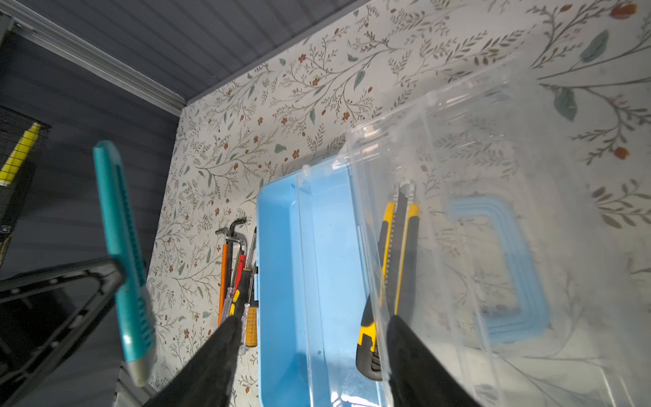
* **more distant of the surface at (53, 273) / the blue handle at (510, 268):** blue handle at (510, 268)
* **more distant of the hex keys at (231, 229) / the surface at (386, 270):** hex keys at (231, 229)
* **more distant of the surface at (74, 53) / the surface at (468, 177):** surface at (74, 53)
* **more distant of the surface at (180, 269) / the surface at (538, 252):** surface at (180, 269)
* **the blue handle at (510, 268)–the hex keys at (231, 229) distance (inches):** 17.2
* **estimated depth of the surface at (124, 79) (inches):** 25.9
